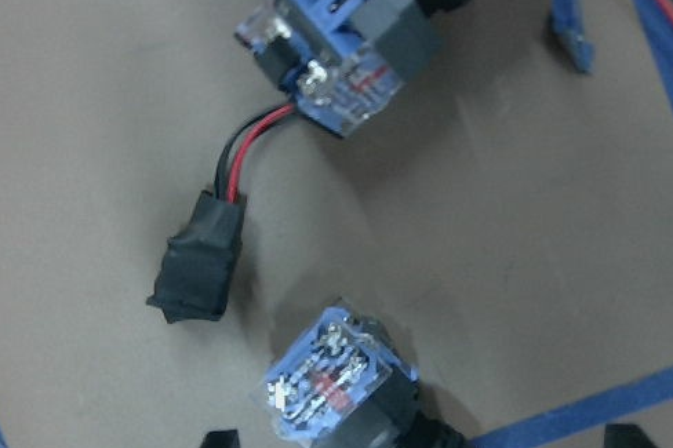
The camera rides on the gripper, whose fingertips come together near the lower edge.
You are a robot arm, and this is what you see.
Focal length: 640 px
What advance is still needed to bring the fingertips level with the black connector seen at (193, 281)? Give it in cm.
2.6 cm
vertical distance from gripper axis to the black connector seen at (193, 281) (gripper frame)? Give it in cm.
3.6 cm up
What is the lateral distance, with direction, from the gripper tips to the black connector seen at (193, 281)? Give it in cm.
6.2 cm left
